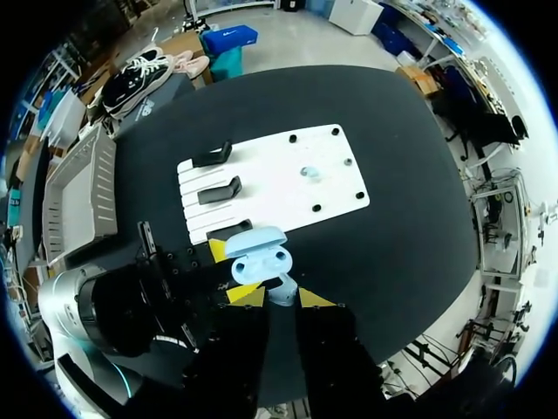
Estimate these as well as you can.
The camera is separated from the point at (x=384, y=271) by 294 mm.
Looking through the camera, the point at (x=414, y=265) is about 301 mm away.
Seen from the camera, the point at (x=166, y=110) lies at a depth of 284 mm.
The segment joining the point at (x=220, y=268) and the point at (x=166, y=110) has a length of 364 mm.
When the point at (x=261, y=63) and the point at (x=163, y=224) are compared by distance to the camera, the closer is the point at (x=163, y=224).
